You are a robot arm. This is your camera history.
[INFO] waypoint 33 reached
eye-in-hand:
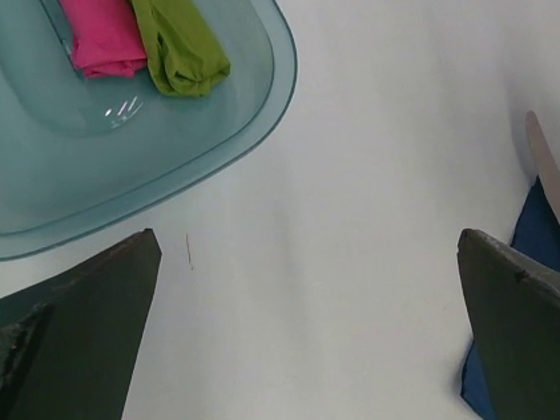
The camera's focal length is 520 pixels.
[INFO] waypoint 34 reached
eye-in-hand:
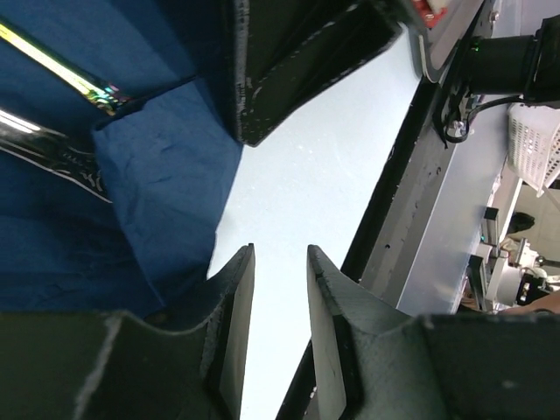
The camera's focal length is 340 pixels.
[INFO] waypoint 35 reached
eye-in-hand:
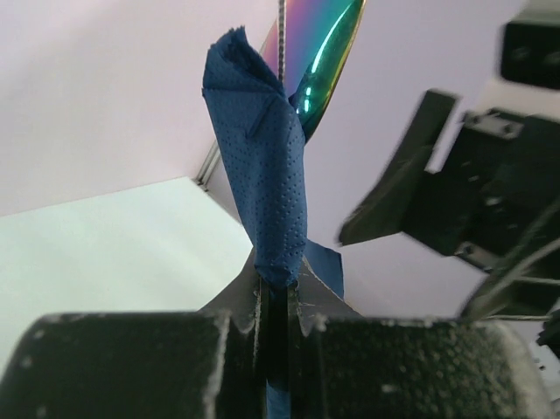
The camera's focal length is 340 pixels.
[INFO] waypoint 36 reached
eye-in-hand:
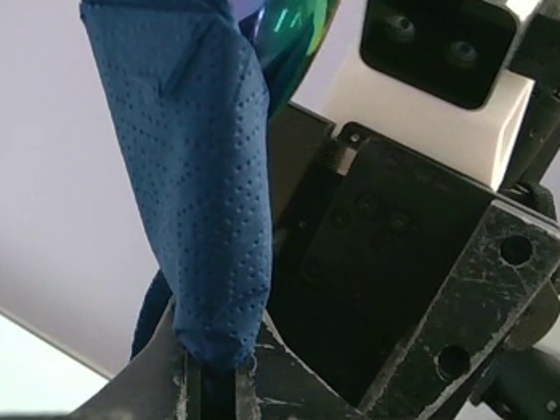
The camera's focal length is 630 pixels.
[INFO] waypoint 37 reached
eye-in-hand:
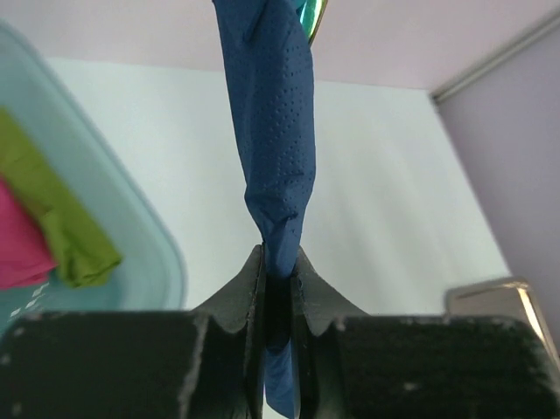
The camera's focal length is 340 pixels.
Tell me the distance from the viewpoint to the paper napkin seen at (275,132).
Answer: roughly 9.5 cm
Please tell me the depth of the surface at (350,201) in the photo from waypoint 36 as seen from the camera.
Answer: roughly 19.1 cm
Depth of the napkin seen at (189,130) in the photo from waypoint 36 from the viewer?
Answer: roughly 9.1 cm
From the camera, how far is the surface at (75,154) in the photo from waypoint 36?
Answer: roughly 86.0 cm
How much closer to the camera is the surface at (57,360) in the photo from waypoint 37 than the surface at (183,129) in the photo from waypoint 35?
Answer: 78.1 cm
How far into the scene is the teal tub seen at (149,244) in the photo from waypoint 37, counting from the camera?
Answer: roughly 38.6 cm
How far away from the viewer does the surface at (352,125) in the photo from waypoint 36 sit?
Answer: roughly 20.2 cm
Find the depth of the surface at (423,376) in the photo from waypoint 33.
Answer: roughly 35.8 cm
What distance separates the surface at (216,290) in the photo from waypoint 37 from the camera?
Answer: roughly 41.2 cm
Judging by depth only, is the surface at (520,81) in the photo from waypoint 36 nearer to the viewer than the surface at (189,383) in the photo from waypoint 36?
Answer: no
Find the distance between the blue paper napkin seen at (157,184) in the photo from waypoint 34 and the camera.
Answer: roughly 13.2 cm
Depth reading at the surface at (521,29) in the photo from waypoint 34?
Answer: roughly 62.7 cm
